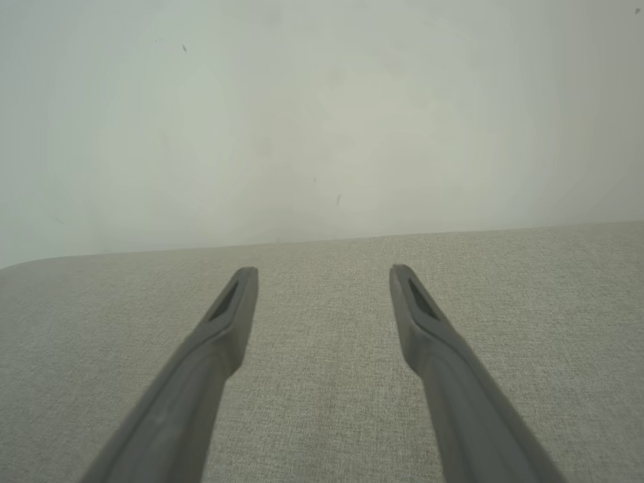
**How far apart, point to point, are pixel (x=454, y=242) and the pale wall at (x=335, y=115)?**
Approx. 10.1 in

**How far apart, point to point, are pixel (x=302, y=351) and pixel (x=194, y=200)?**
Approx. 17.6 in

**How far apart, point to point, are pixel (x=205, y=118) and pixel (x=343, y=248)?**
Approx. 12.6 in

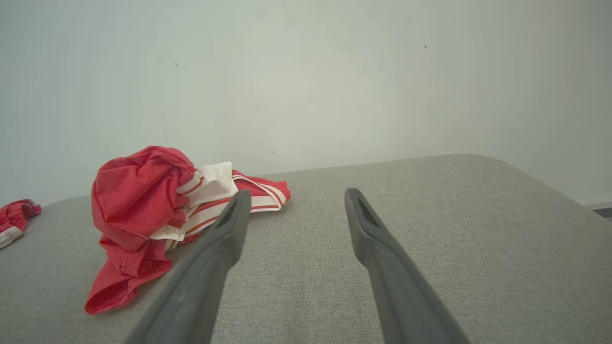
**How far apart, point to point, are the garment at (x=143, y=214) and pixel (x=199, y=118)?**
Approx. 17.3 in

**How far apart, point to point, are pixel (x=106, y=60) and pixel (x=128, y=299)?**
Approx. 24.3 in

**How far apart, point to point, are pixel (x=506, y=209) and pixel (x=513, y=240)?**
Approx. 2.6 in

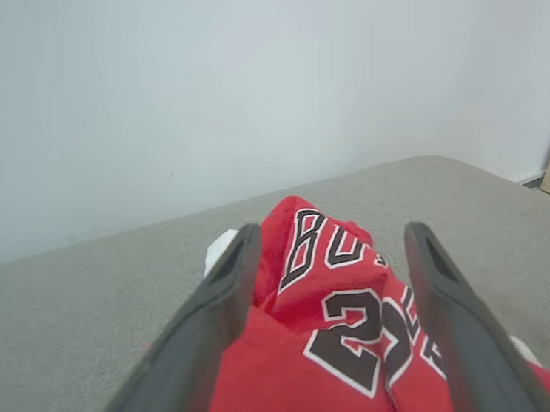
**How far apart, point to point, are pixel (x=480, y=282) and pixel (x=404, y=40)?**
Approx. 21.7 in

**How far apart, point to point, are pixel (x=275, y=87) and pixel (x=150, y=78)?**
Approx. 7.6 in

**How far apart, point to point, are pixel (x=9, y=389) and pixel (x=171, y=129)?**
Approx. 15.5 in

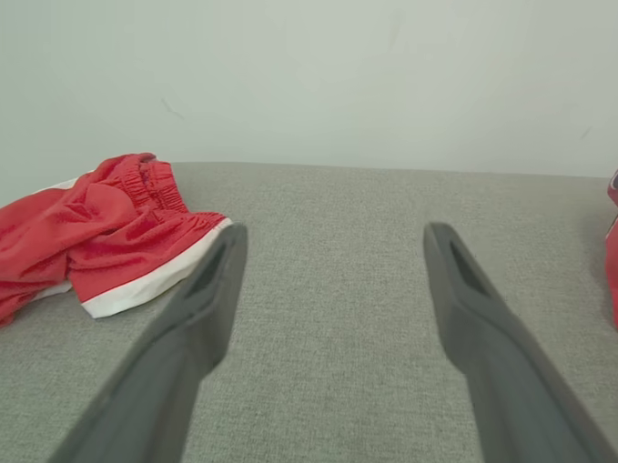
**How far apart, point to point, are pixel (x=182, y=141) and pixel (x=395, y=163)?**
Approx. 12.5 in

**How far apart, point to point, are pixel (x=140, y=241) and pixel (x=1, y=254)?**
Approx. 3.2 in

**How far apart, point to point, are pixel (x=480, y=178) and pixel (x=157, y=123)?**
Approx. 18.3 in

